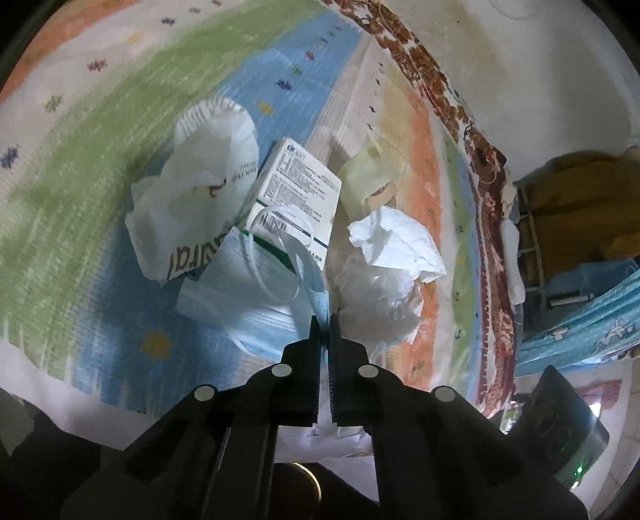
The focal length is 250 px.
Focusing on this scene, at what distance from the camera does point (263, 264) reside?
0.15 metres

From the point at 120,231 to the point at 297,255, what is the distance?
0.12 m

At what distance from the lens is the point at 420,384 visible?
0.32 metres

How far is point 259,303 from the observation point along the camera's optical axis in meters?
0.14

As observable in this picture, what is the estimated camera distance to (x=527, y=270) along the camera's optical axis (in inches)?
34.08

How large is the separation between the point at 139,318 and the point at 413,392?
156mm

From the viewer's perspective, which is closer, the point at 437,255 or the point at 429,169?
the point at 437,255

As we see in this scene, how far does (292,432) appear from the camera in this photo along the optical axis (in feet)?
0.58

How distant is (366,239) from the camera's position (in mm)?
186

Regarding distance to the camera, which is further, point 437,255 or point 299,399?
point 437,255

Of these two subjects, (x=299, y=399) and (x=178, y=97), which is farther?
(x=178, y=97)

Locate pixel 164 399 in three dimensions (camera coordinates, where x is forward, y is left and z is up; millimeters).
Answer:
(120, 106, -89)

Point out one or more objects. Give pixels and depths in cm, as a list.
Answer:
- pale blue pleated face mask [256,288]: 14.1 cm

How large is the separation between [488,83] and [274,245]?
3.864 feet

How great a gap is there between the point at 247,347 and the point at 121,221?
12.1 centimetres

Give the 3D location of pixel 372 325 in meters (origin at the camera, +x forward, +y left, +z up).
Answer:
(0.194, -0.039, -0.050)

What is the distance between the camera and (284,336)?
0.469 ft

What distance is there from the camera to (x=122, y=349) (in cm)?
10.9
